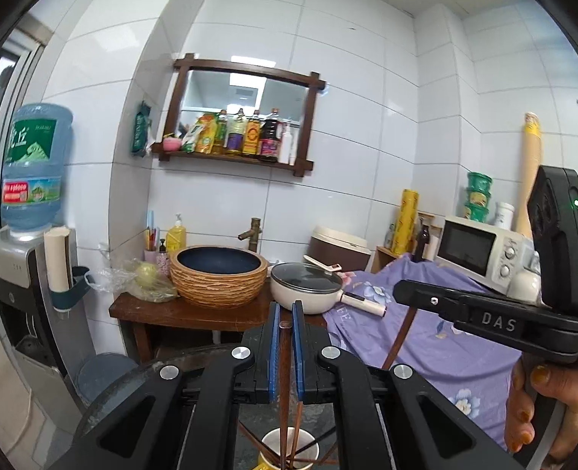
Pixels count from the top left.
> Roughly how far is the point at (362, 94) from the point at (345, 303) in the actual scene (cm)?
roughly 115.5 cm
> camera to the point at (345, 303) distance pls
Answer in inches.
roughly 32.7 in
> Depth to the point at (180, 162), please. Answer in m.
roughly 1.002 m
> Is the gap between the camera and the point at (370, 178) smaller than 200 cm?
yes
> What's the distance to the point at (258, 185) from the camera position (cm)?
roughly 112.1 cm
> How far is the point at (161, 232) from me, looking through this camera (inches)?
roughly 41.0 in
